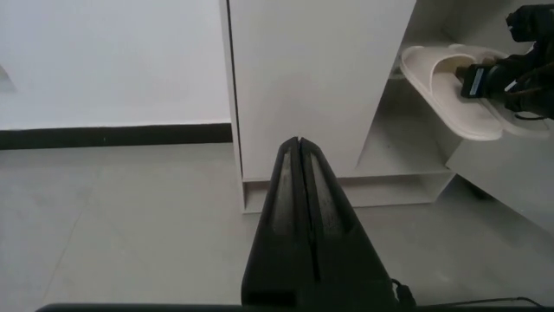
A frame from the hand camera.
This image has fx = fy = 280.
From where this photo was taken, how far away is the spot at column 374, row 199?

Approx. 662 millimeters

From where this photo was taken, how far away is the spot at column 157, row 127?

Approx. 693 millimeters

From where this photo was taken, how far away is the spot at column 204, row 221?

Approx. 612 millimeters

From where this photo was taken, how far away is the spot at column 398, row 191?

Approx. 676 millimeters

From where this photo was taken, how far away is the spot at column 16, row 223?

Approx. 595 millimeters

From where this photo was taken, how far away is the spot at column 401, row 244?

Approx. 601 millimeters

